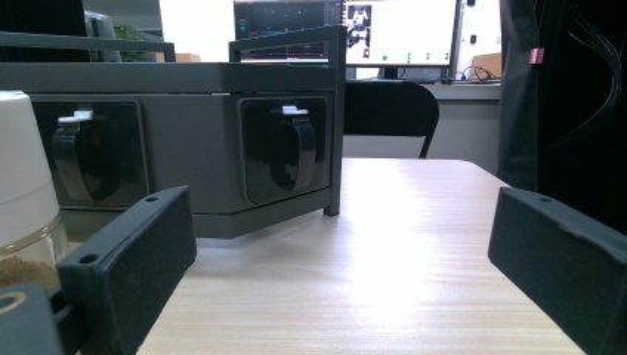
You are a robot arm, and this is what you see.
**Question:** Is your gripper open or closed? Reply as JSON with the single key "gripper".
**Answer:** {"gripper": "open"}

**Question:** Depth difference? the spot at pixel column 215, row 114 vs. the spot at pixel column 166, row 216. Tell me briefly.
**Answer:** About 0.102 meters further away.

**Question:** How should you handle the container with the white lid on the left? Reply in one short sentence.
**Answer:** Grip it gently around its sides and keep it upright so that its contents don't spill.

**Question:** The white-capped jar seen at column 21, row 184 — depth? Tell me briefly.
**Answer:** I'd say 0.103 meters.

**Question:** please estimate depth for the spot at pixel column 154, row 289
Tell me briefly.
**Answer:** I'd estimate 0.073 meters.

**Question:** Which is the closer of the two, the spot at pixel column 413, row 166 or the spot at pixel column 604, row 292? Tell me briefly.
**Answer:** The spot at pixel column 604, row 292 sits closer.

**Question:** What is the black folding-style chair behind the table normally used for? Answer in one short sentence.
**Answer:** It is normally used for sitting on.

